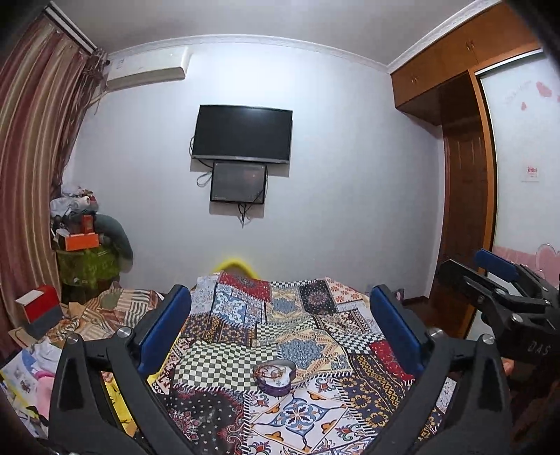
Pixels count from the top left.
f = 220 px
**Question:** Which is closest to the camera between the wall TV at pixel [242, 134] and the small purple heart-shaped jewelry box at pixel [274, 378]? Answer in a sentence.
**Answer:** Of the wall TV at pixel [242, 134] and the small purple heart-shaped jewelry box at pixel [274, 378], the shallower in depth is the small purple heart-shaped jewelry box.

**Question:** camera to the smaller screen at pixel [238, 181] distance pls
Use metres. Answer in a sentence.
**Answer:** The distance between the lens and the smaller screen at pixel [238, 181] is 1.49 m.

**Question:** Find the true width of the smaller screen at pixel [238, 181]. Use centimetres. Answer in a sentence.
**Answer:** The estimated width of the smaller screen at pixel [238, 181] is 39 cm.

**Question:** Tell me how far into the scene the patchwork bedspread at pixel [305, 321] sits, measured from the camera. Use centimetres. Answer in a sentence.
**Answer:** The depth of the patchwork bedspread at pixel [305, 321] is 68 cm.

